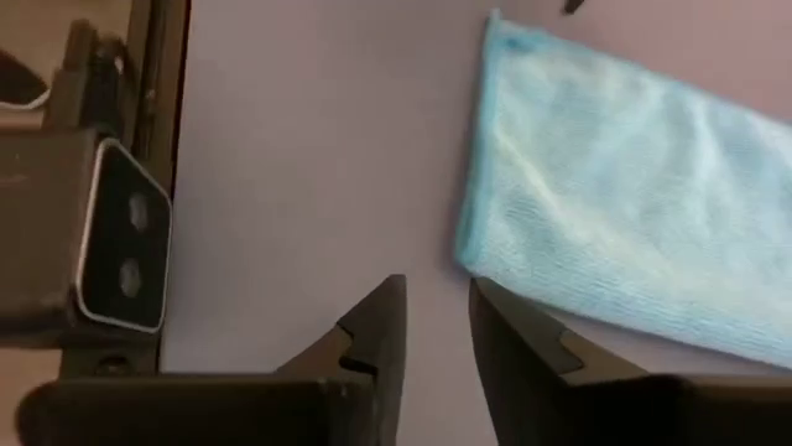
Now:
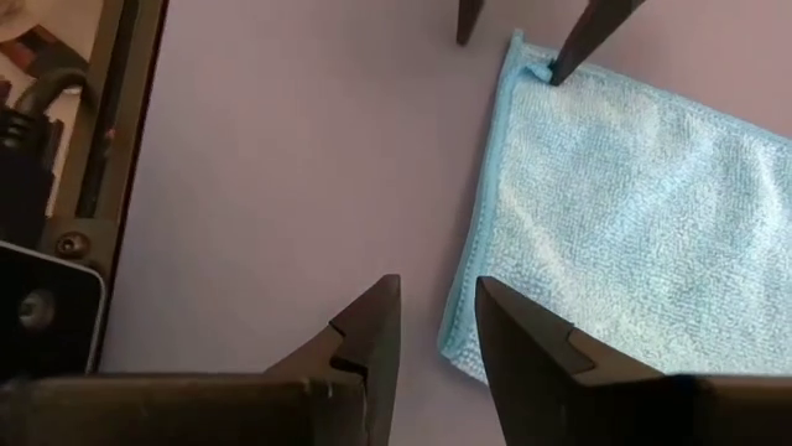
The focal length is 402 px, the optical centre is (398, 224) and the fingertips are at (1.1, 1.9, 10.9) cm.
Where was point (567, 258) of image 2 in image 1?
[553, 188]
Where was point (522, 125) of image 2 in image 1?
[507, 82]
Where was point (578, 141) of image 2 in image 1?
[554, 95]
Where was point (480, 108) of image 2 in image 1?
[468, 68]
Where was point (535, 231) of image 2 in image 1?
[525, 165]
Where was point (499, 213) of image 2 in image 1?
[495, 150]
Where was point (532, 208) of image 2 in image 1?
[522, 147]
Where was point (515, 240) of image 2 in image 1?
[510, 172]
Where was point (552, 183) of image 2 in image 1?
[536, 128]
